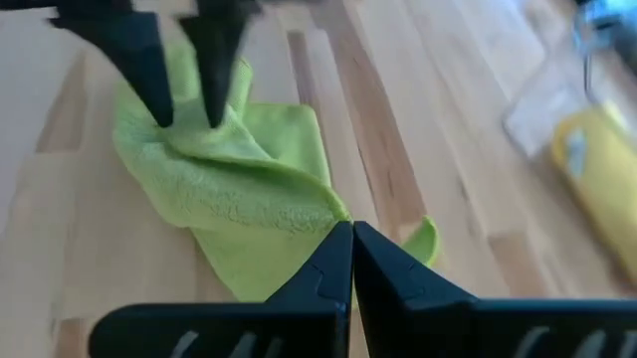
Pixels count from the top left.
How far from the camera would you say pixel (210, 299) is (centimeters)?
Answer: Estimated at 21.4 centimeters.
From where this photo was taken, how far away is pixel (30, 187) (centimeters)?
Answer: I'd estimate 23.4 centimeters.
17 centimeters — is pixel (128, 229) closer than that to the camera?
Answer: no
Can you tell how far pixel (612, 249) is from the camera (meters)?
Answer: Somewhere near 0.271 meters.
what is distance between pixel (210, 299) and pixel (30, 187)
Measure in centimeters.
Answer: About 15.9 centimeters, straight-line.
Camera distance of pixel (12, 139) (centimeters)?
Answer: Pixel (12, 139) sits about 24.9 centimeters away.
